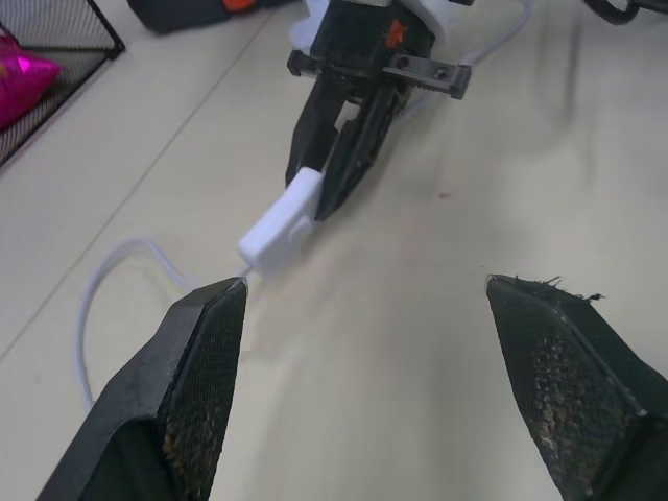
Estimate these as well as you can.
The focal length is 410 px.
From the lens, the spot at (x=530, y=287) is about 8.7 cm away.
The distance from the camera to the spot at (x=22, y=156) is 39.1 cm.
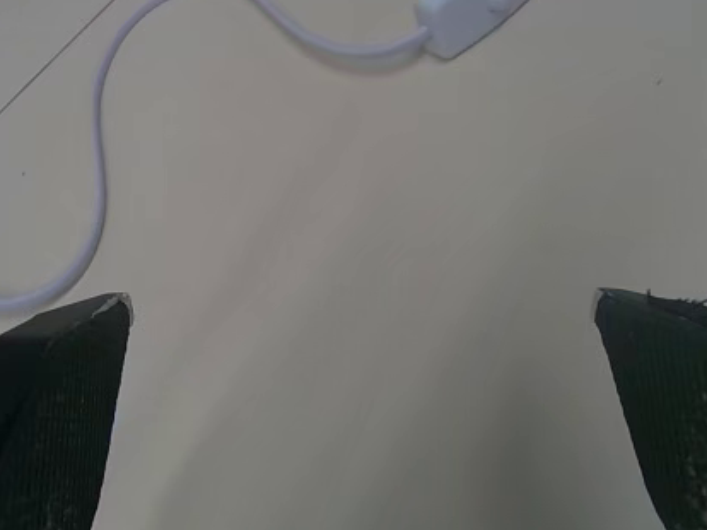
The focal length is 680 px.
From the lens, the spot at (x=492, y=313) is about 18.8 cm away.
The distance from the camera to the spot at (x=566, y=9) is 23.9 cm.
